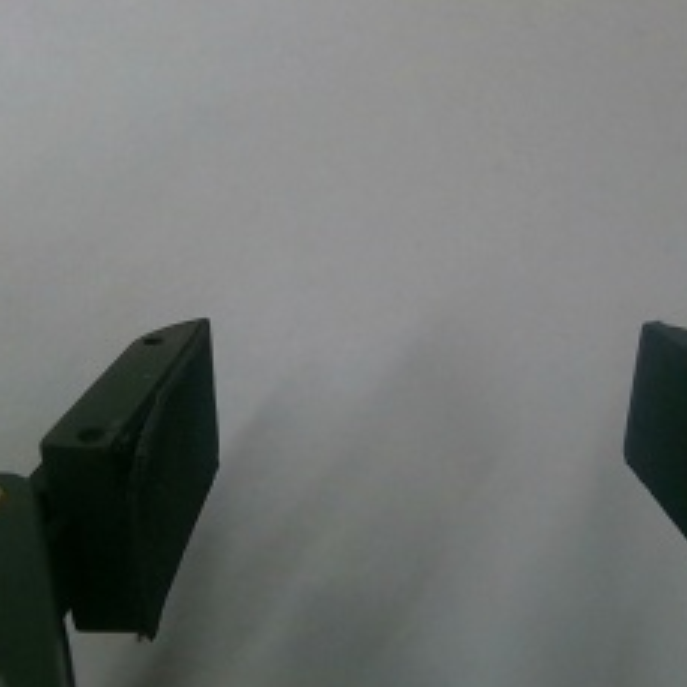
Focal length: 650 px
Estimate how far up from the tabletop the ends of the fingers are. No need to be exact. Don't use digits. One inch
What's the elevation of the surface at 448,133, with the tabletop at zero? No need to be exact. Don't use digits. Zero inches
